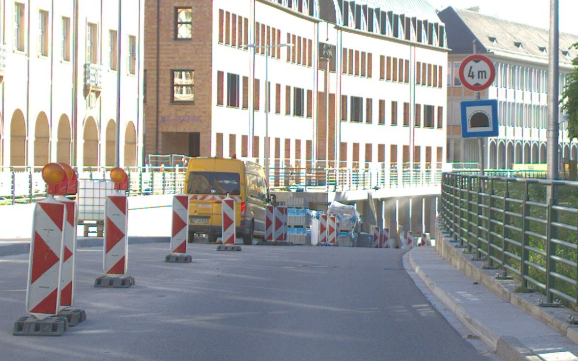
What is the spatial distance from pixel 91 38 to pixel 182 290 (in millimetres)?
58672

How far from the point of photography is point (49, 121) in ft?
237

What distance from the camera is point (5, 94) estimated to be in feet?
218

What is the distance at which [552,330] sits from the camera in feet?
50.1

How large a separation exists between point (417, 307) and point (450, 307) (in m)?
0.40

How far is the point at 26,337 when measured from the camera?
14.7 meters

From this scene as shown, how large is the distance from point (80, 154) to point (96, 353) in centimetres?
6516

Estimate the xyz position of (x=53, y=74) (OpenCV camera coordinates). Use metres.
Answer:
(-10.25, -4.56, 72.97)

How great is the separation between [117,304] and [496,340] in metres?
5.11

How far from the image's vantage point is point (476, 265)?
25743 mm

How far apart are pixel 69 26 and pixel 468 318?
192 ft

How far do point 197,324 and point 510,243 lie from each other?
8002 mm

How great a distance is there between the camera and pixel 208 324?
16.5m

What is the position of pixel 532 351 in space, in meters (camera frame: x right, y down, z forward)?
(1.95, 1.37, 13.37)

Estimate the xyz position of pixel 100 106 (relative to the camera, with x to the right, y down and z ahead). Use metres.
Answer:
(-8.91, -3.48, 79.61)

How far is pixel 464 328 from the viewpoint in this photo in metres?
16.7

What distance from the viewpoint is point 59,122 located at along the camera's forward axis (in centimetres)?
7481

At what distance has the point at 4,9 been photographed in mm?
66934
